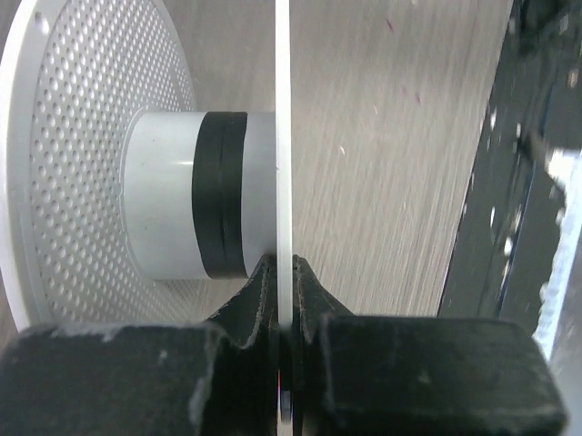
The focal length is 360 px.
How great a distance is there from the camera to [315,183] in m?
0.323

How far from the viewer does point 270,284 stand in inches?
4.26

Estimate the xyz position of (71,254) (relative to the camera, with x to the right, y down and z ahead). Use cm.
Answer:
(-7.0, 1.1, 11.2)

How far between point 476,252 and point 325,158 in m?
0.173

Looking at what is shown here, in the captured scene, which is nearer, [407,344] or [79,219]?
[407,344]

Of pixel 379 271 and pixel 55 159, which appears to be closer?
pixel 55 159

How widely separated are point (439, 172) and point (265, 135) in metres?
0.242

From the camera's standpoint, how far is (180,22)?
1.002 ft

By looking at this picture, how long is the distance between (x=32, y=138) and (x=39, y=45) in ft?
0.083

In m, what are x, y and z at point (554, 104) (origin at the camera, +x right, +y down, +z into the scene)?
(0.258, -0.113, 0.347)

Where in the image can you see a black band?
(223, 194)

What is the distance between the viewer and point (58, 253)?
10.8 centimetres

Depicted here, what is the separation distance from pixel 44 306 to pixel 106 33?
0.316 feet

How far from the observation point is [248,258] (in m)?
0.151

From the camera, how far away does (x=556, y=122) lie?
1.140 ft

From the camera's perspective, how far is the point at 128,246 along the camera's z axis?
0.468 ft

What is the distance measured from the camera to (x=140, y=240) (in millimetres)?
143

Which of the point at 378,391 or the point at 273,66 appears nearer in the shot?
the point at 378,391
